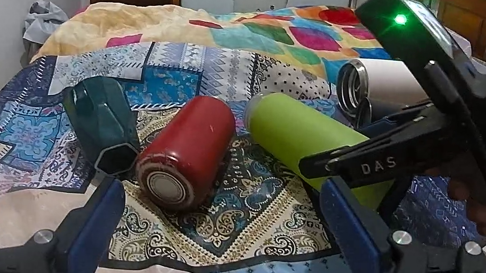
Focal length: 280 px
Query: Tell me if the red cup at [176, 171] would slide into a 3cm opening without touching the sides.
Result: no
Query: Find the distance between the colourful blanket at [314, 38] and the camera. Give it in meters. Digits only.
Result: 0.840
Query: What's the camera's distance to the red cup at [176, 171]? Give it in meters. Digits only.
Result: 0.192
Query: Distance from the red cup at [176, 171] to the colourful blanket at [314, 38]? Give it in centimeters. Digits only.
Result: 76.9
